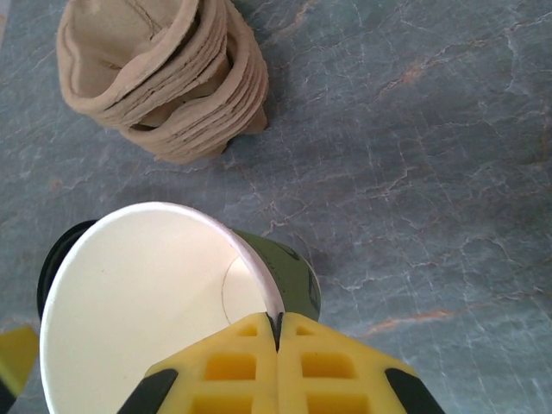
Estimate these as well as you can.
Input: Find the depth of the surface at (261, 155). I need it in metres. Digits only.
Output: 0.280
Input: How far does the camera sit from the surface at (57, 143) (metres)? Digits only.
Output: 0.385
Input: Tell me the distance between the camera and the surface at (471, 344). I need it in metres. Digits only.
Output: 0.203
Input: how far away is the surface at (116, 254) from the camera in this shot
I need it in metres. Digits only.
Output: 0.128
